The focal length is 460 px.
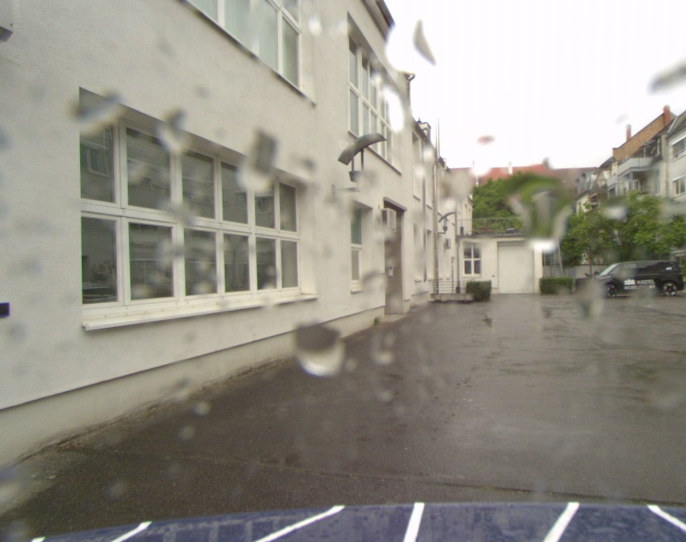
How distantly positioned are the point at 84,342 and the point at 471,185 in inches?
2858

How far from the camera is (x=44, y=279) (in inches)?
166

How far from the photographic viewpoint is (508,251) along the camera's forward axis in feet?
98.9

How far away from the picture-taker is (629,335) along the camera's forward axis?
985 cm

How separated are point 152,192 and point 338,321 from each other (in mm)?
4150

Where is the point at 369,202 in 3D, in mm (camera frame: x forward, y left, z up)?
(11808, -800, 1746)

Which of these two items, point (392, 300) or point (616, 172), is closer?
point (392, 300)

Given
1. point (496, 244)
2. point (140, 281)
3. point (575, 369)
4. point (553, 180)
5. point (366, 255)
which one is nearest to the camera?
point (575, 369)

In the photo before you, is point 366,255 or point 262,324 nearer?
point 262,324

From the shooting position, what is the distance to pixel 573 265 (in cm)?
3783

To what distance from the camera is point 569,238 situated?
124 ft

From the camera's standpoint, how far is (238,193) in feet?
26.5

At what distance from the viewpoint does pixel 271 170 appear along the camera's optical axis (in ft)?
24.3

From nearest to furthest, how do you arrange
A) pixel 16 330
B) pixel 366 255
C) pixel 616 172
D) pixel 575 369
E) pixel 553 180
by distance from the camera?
pixel 16 330 → pixel 575 369 → pixel 366 255 → pixel 616 172 → pixel 553 180

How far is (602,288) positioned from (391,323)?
48.1 feet

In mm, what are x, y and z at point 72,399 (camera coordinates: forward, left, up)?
(4421, 2272, -1120)

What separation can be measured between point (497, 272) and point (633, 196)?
1345 cm

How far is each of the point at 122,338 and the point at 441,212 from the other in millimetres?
22152

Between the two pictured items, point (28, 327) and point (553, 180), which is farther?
point (553, 180)

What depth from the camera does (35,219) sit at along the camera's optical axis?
13.7 ft

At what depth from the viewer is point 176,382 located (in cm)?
558

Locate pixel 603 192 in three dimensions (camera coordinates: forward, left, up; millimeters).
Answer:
(52194, -32540, 9792)

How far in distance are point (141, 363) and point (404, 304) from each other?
1084cm
